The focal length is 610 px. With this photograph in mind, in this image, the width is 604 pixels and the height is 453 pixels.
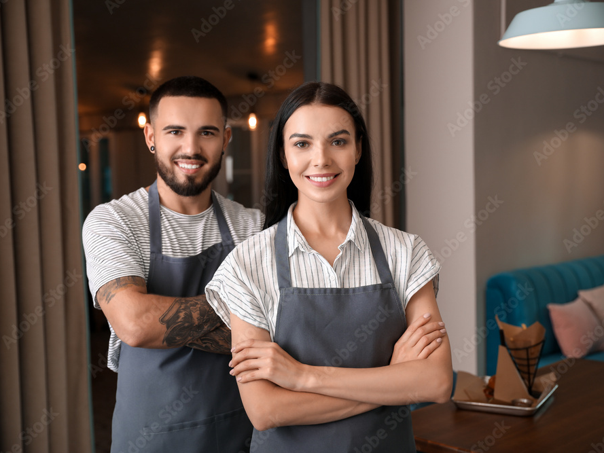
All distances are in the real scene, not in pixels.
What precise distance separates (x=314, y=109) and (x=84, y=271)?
1.50 meters

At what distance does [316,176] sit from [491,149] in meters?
2.64

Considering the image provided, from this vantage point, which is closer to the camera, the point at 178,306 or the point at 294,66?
the point at 178,306

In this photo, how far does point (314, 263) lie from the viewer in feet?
4.52

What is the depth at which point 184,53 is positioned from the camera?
391 cm

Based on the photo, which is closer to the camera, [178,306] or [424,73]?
[178,306]

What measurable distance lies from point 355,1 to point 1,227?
2.31 metres

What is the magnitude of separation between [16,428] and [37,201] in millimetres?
850

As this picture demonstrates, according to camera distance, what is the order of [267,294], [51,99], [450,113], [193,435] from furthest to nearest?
1. [450,113]
2. [51,99]
3. [193,435]
4. [267,294]

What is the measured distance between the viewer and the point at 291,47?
402 cm

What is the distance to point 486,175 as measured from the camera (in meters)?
3.68

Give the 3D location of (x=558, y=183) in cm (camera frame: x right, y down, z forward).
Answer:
(183, -31, 434)

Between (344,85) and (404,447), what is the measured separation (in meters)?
2.47

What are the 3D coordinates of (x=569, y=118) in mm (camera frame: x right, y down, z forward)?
(1930, -779, 4377)

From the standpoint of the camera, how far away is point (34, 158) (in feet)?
7.55

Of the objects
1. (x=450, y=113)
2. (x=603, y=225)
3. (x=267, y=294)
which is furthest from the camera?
(x=603, y=225)

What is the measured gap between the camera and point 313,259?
1381mm

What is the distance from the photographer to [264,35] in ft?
12.7

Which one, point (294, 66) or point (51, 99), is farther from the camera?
point (294, 66)

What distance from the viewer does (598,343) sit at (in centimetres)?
397

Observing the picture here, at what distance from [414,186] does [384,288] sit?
2566 millimetres

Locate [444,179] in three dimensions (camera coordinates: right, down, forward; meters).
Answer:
(0.87, -0.29, 3.72)

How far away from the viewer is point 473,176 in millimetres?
3575
